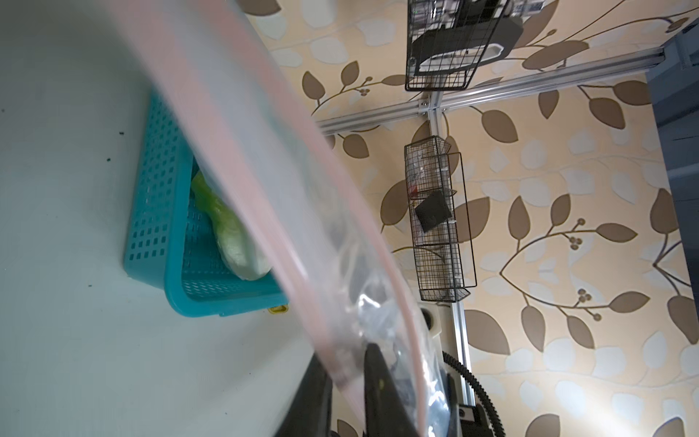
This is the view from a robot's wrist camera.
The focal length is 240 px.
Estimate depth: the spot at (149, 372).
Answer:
~267 mm
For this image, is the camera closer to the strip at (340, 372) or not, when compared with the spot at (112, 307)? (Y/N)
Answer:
Y
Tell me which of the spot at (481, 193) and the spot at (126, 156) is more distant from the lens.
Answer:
the spot at (481, 193)
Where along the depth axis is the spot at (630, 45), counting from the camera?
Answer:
~576 mm
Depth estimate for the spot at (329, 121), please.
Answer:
~788 mm
